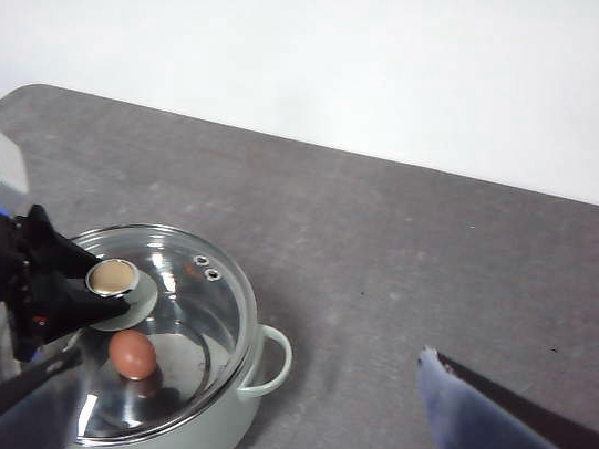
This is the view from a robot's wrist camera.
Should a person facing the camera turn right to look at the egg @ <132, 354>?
yes
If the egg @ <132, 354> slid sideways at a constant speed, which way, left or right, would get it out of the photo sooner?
left
